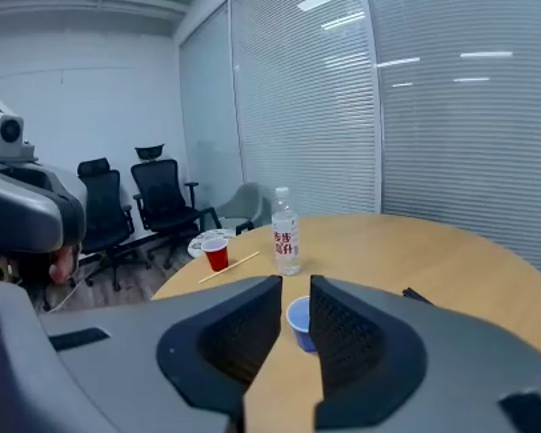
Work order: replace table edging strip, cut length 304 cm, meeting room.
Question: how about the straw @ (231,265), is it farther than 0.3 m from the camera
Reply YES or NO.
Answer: YES

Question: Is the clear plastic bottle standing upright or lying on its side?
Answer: Upright

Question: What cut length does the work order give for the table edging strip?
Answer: The work order gives a cut length of 304 cm.

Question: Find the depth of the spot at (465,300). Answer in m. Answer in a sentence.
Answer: I'd estimate 0.311 m.

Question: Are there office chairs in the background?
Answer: Yes

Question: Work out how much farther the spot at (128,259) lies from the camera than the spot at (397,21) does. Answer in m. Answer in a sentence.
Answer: I'd say 1.610 m.

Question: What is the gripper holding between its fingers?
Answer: Nothing

